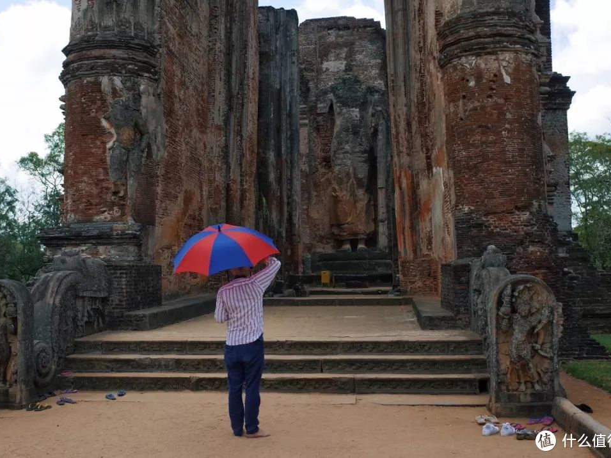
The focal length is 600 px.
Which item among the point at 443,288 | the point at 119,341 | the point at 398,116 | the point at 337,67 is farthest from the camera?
the point at 337,67

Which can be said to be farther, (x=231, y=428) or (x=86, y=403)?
(x=86, y=403)

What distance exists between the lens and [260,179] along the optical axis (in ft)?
57.5

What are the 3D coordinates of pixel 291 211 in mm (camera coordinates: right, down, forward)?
(-449, -560, 19059)

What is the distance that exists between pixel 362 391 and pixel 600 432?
93.7 inches

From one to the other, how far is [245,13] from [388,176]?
8965mm

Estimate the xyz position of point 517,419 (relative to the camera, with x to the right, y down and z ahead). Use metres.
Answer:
(1.74, 1.57, 4.94)

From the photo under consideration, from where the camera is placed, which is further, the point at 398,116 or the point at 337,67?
the point at 337,67

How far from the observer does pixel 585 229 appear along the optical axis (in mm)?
26689

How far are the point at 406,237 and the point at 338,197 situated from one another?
917 centimetres

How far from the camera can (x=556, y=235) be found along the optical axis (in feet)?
28.8

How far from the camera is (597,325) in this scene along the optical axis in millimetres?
12067

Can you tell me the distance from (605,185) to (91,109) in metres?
22.6

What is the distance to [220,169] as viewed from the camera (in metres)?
13.7

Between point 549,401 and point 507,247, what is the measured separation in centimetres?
330

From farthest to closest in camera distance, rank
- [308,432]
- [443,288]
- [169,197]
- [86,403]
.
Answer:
[169,197] > [443,288] > [86,403] > [308,432]

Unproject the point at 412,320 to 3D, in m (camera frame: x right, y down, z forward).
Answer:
(1.59, 1.35, 8.89)

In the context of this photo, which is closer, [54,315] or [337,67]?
[54,315]

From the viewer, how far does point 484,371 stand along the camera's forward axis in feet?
19.7

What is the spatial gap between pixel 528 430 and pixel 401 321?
162 inches

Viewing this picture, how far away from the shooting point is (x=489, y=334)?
5.47 m

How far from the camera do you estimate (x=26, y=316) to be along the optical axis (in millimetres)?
5716

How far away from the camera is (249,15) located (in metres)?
15.3
